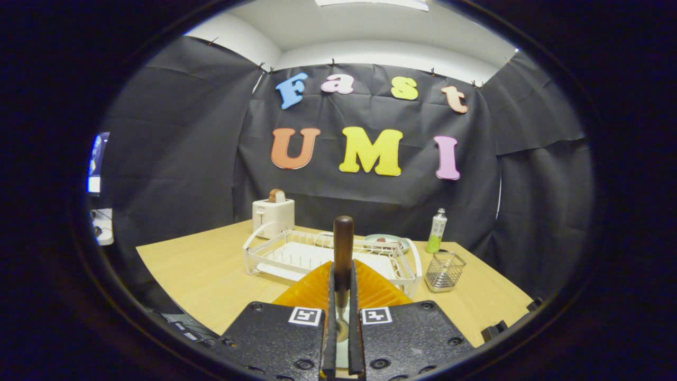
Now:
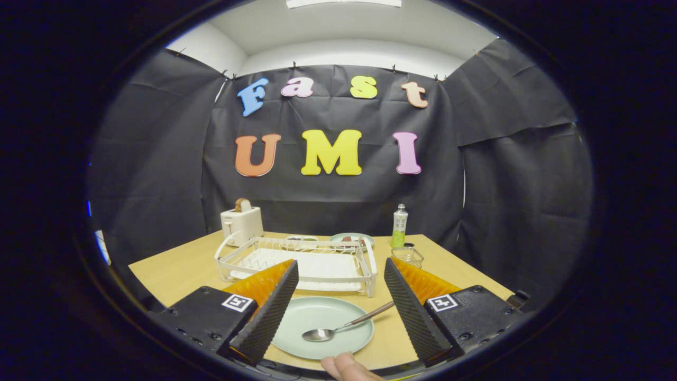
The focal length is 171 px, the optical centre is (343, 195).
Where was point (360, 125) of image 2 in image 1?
[402, 125]
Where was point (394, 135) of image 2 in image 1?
[435, 139]
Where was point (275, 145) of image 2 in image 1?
[314, 140]
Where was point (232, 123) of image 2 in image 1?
[270, 114]
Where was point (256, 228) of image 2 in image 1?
[288, 221]
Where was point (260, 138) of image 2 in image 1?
[298, 131]
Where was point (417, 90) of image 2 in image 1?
[456, 95]
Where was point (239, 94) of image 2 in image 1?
[277, 87]
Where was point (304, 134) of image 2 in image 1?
[345, 131]
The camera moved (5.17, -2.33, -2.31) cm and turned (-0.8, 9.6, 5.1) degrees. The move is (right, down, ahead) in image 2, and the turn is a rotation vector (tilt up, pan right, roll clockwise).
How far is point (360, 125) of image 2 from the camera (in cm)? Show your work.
Same point in image 1: (402, 125)
Lens distortion: too large to triangulate
Estimated depth ≈ 97.4 cm
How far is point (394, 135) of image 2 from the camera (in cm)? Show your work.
Same point in image 1: (435, 139)
Lens distortion: too large to triangulate
Estimated depth ≈ 96.7 cm
